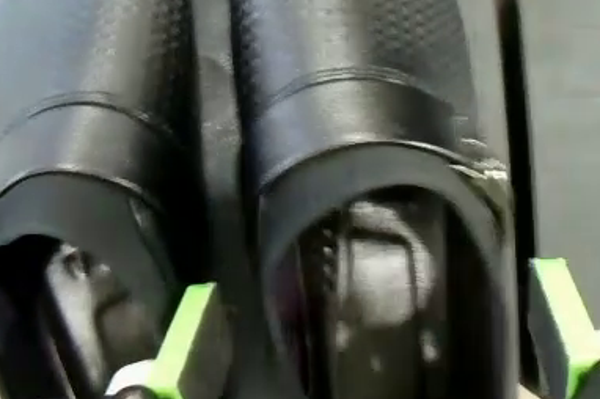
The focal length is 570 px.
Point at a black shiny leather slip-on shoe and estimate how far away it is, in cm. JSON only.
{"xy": [387, 369], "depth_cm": 19.9}
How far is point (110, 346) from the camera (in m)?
0.183
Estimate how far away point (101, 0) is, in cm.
16.1
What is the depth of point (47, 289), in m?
0.174
